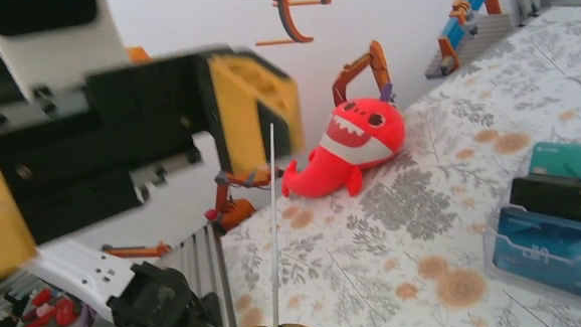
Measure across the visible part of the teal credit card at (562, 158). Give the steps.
Physical size ≈ 3.1 cm
Edges: (561, 176), (563, 143)
Size in pixels = √((563 - 561)² + (176 - 143)²) = 33 px
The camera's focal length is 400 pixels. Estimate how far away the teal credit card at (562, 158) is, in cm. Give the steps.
Depth = focal length · physical size / size in pixels = 400 · 3.1 / 33 = 37.6 cm
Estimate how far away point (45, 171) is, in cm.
17.5
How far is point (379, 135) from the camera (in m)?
0.57
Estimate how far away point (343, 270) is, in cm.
50.3
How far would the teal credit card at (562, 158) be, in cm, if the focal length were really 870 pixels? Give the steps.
Depth = focal length · physical size / size in pixels = 870 · 3.1 / 33 = 81.7 cm
